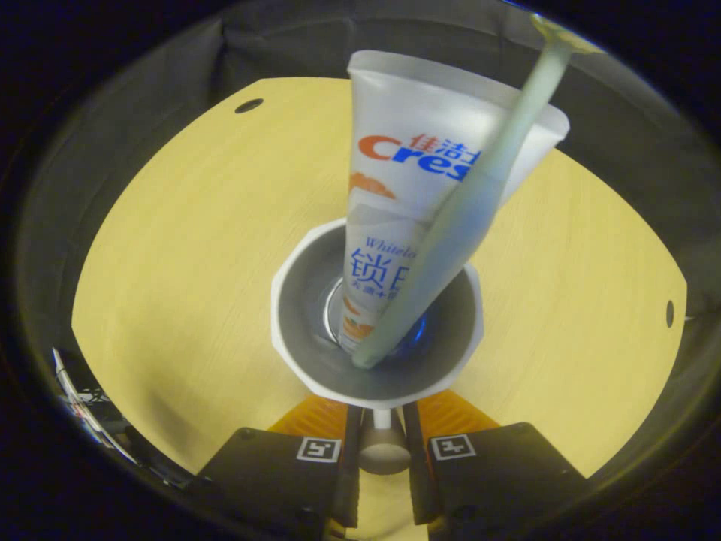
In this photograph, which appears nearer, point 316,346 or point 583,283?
point 316,346

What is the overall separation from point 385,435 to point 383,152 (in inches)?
4.05

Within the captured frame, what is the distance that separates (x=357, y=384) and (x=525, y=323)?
164 millimetres

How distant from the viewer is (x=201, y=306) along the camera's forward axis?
0.193 m

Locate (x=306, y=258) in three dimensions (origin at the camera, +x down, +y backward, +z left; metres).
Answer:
(-0.005, -0.094, 0.022)

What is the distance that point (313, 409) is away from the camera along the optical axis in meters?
0.090

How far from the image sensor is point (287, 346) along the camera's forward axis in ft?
0.258

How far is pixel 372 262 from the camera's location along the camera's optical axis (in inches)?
2.52

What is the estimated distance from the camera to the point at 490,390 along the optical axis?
15.4cm

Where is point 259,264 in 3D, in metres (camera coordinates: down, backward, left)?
(-0.007, -0.199, 0.089)

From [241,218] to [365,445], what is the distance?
0.760ft

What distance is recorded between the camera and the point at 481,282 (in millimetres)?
182

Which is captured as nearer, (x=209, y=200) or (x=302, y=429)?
(x=302, y=429)

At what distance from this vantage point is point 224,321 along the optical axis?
187 millimetres

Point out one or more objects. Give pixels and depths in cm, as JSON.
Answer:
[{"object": "toothbrush", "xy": [469, 203], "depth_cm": 4.2}, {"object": "toothpaste tube", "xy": [424, 188], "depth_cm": 4.4}, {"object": "cup", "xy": [312, 336], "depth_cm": 10.9}]

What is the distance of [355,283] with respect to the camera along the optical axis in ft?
0.245

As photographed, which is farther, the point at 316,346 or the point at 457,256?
the point at 316,346

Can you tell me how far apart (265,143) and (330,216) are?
16.4 cm
